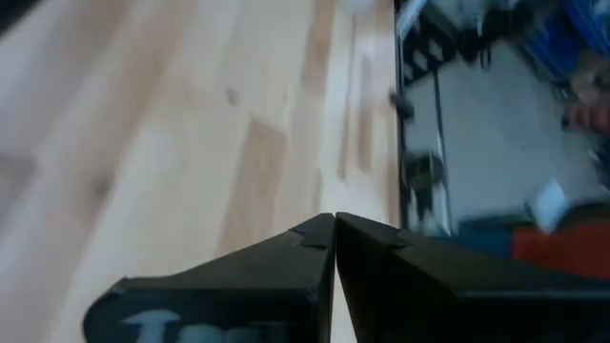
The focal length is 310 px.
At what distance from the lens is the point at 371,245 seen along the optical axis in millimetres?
74

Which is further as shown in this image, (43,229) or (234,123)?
(234,123)

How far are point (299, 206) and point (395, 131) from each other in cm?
23.0

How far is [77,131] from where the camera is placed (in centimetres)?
22.5

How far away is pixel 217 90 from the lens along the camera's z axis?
308 millimetres

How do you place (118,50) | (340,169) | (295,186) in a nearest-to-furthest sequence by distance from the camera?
(118,50) < (295,186) < (340,169)

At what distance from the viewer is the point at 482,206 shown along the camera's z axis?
2.154 meters

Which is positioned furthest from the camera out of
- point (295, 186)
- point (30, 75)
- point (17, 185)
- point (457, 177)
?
point (457, 177)

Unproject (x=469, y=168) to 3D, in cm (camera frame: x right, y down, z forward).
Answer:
(117.7, -4.6, 222.4)

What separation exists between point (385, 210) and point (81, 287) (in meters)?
0.320

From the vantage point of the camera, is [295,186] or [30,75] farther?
[295,186]

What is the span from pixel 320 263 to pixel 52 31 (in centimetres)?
29.9

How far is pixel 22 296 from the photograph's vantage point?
182 mm

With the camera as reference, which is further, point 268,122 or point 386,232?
point 268,122

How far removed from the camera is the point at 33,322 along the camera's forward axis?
0.597 ft

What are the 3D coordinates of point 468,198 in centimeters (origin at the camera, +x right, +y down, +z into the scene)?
(109.6, 16.3, 208.3)

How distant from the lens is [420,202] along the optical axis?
0.414 metres

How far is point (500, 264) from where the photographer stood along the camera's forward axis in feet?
0.182

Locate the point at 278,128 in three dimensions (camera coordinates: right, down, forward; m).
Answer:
(-0.031, -0.051, 0.339)

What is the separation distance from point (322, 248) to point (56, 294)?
21.2 centimetres

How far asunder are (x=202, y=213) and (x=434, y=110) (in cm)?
226.8

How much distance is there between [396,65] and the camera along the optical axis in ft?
1.776

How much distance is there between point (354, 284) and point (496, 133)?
311.5cm
